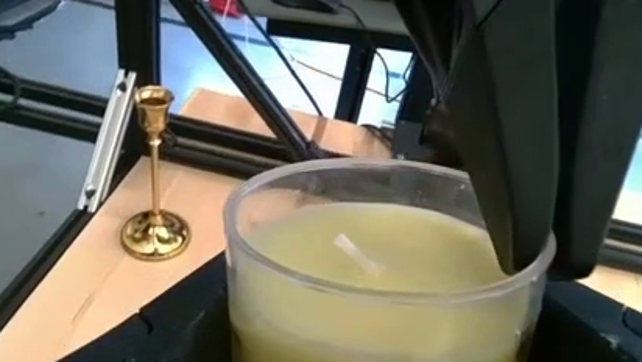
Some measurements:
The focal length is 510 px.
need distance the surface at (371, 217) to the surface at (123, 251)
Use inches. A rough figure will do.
My estimate is 17 inches.

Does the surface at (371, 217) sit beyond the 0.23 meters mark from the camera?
no

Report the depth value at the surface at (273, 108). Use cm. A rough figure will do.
54 centimeters from the camera.

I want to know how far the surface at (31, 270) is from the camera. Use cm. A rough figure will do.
Looks like 45 centimeters.

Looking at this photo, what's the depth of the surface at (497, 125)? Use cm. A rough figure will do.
About 7 centimeters from the camera.

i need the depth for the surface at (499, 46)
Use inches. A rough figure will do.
Roughly 3 inches.

